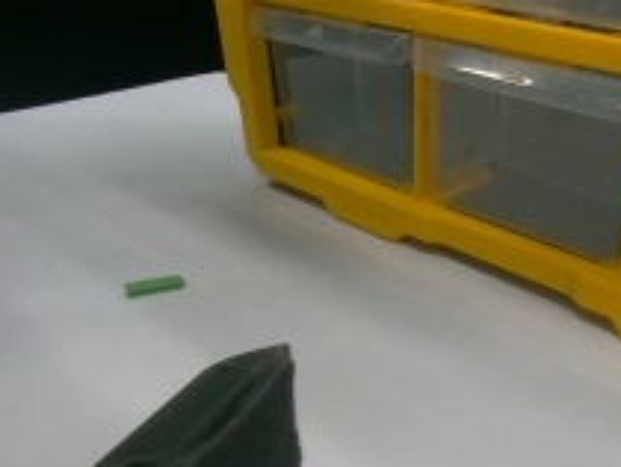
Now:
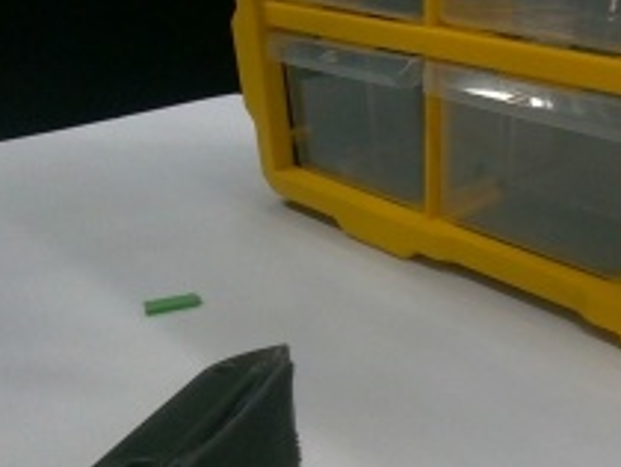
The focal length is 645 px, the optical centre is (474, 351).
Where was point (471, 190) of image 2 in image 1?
[461, 171]
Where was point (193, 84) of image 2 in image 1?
[176, 61]
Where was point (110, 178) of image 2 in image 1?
[91, 157]
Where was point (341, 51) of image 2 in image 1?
[328, 27]
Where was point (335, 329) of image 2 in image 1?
[322, 313]
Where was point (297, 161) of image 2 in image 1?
[282, 140]
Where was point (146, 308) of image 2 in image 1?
[127, 291]
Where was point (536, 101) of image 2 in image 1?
[528, 79]
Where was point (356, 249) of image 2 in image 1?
[344, 231]
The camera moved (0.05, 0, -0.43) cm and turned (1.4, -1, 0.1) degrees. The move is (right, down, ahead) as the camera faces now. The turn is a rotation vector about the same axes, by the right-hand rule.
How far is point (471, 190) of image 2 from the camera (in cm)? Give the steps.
Same point in image 1: (461, 171)
Lens distortion: small
Without the rotation = (461, 171) rotated by (-1.4, 1, -0.1) degrees = (472, 188)
Shift in y = 188 - 190 = -2 px, too small to triangulate
Estimated depth ≈ 32.5 cm
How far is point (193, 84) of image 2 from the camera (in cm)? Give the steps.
Same point in image 1: (176, 61)
Lens distortion: small
Without the rotation = (176, 61) rotated by (-1.4, 1, -0.1) degrees = (192, 82)
Shift in y = 82 - 84 = -2 px, too small to triangulate
Estimated depth ≈ 62.1 cm
